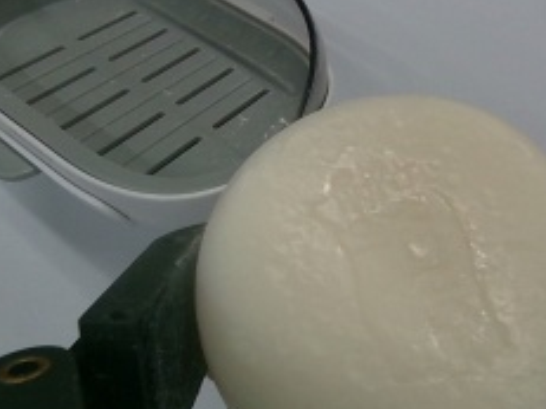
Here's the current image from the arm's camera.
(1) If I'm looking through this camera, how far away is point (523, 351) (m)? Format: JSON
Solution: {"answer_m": 0.064}
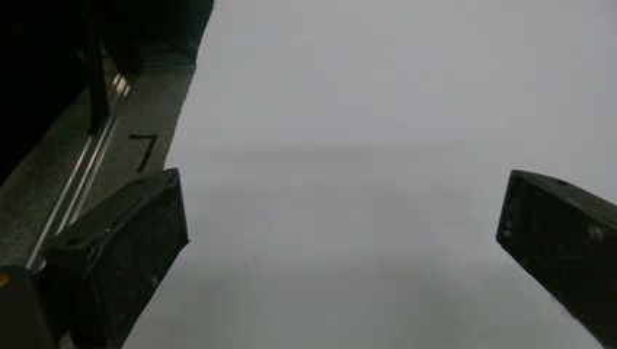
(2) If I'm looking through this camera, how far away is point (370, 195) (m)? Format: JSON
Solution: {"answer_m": 0.147}
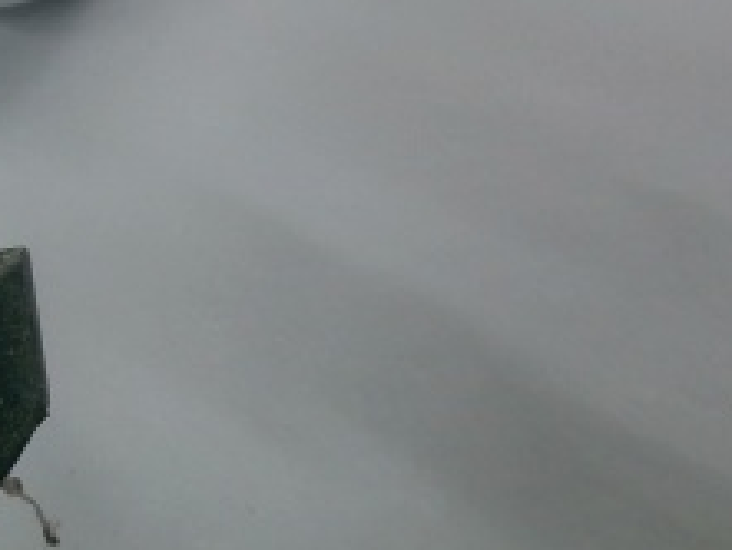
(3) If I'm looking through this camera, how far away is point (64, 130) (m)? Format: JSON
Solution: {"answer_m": 0.177}
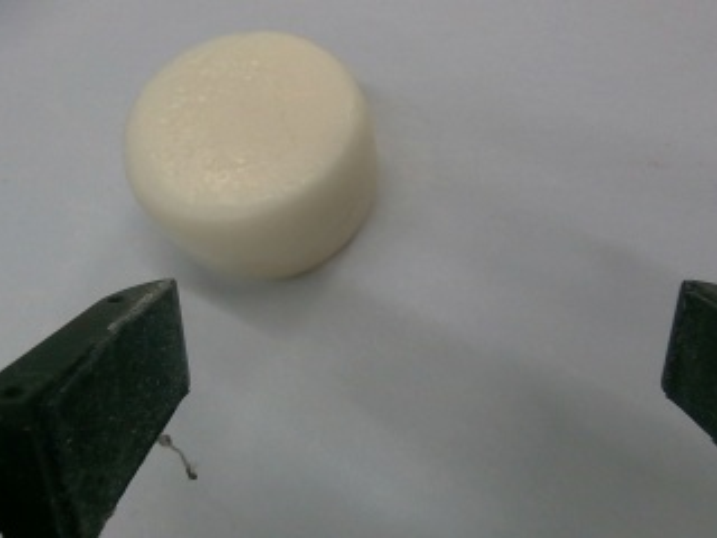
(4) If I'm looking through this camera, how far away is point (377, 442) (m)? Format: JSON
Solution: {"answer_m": 0.120}
